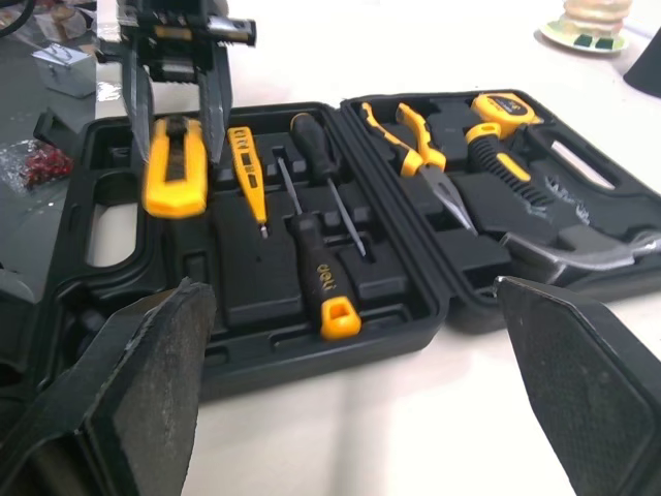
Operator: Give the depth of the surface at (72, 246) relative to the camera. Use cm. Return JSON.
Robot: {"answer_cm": 20.9}
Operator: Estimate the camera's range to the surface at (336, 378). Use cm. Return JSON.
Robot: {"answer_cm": 18.7}
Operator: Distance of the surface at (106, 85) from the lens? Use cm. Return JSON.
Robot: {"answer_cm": 39.4}
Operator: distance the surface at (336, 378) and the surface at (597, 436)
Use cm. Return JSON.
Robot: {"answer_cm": 13.2}
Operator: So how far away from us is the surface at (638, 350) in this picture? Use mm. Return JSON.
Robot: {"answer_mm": 63}
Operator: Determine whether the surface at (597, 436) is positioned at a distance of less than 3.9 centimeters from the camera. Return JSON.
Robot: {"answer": false}
